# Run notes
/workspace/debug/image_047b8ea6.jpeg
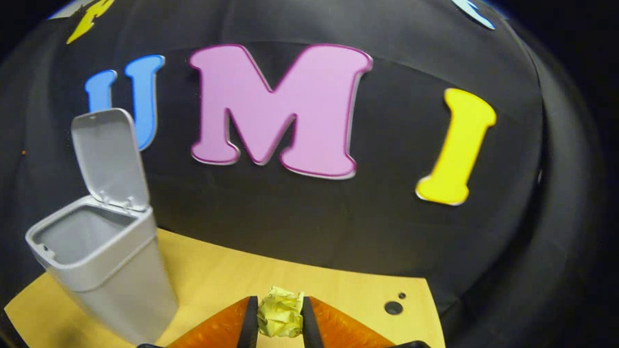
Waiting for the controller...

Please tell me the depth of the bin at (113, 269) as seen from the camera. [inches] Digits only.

6.2

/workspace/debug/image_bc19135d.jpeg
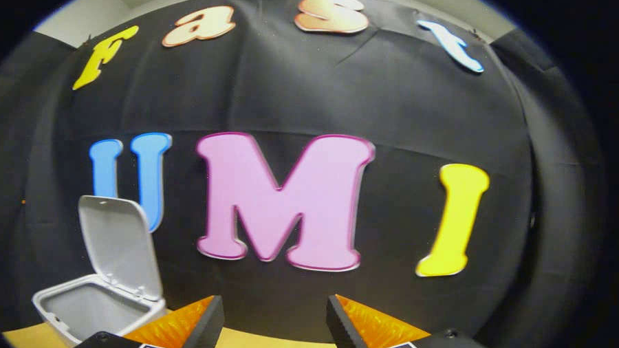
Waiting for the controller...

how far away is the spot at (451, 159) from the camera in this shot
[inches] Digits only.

16.3

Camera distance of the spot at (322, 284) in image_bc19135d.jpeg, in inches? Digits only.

16.2

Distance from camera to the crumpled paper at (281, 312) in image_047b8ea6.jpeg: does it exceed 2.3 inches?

Yes.

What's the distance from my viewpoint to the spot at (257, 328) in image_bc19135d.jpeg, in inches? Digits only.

16.9

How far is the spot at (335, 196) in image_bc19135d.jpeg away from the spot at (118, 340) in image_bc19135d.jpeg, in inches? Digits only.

15.2

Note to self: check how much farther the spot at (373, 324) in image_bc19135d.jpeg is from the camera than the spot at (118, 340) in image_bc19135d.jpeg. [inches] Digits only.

2.0

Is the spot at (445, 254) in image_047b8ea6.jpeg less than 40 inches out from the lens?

Yes.

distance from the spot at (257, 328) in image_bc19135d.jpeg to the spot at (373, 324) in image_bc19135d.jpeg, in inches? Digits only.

20.8

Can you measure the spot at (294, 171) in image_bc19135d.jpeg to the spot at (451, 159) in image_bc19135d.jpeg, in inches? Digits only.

13.7

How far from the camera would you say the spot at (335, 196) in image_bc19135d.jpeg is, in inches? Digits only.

15.8

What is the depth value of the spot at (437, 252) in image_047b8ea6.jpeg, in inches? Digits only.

20.5

